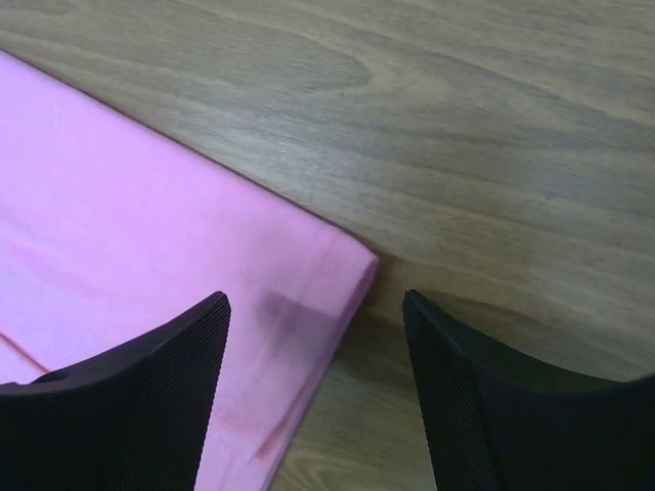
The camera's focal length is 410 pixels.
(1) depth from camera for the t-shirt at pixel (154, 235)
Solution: 18.9 cm
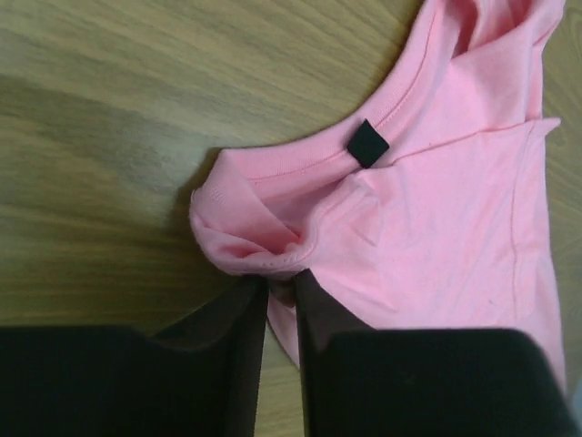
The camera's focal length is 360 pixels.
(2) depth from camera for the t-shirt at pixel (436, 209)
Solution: 20.5 cm
